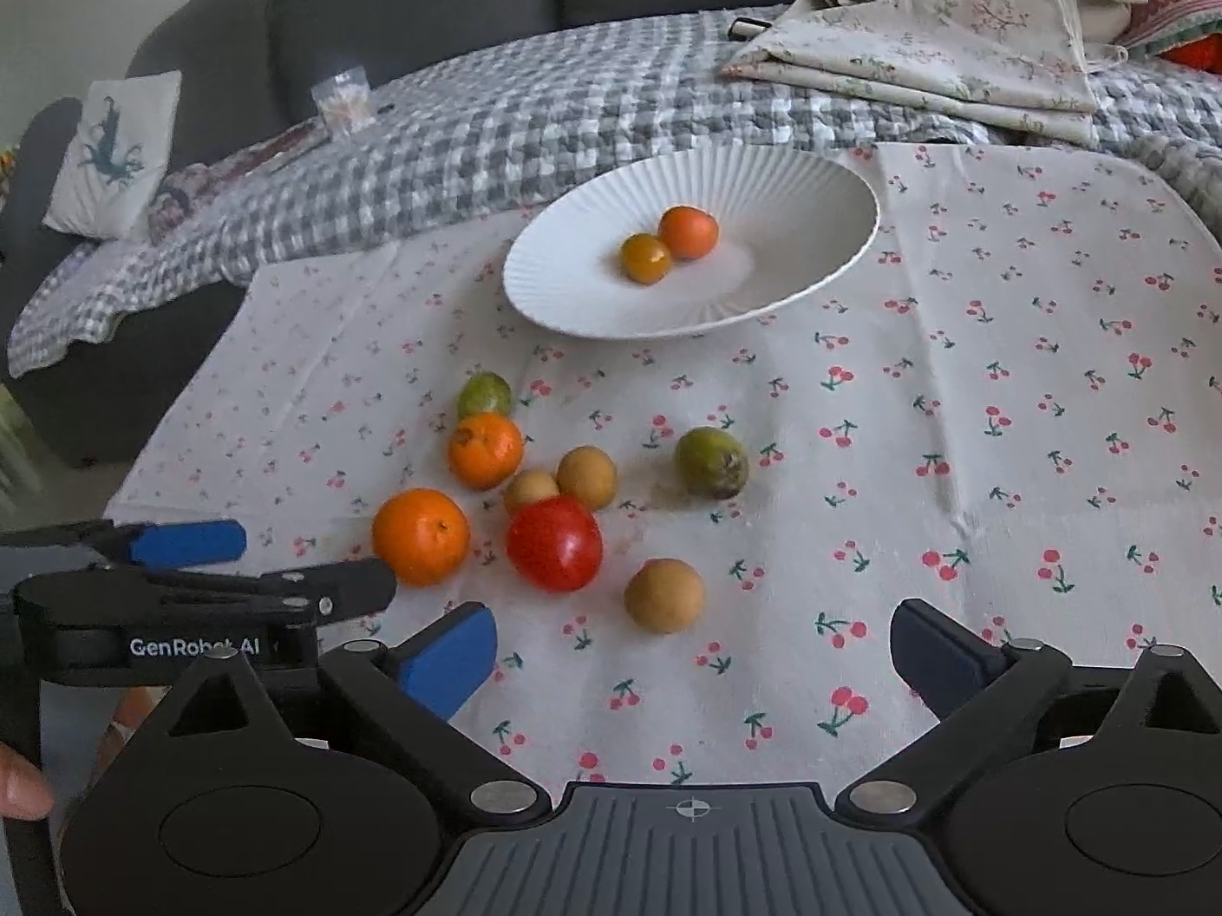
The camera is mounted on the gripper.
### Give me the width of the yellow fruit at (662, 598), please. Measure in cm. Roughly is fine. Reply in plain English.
Edge to edge, the yellow fruit at (662, 598) spans 3 cm.

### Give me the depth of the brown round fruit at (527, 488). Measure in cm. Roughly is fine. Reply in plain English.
The brown round fruit at (527, 488) is at a depth of 26 cm.

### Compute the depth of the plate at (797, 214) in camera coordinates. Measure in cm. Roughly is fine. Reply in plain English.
The plate at (797, 214) has a depth from the camera of 37 cm.

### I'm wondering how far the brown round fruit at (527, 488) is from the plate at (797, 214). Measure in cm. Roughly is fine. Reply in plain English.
The vector from the plate at (797, 214) to the brown round fruit at (527, 488) has a length of 23 cm.

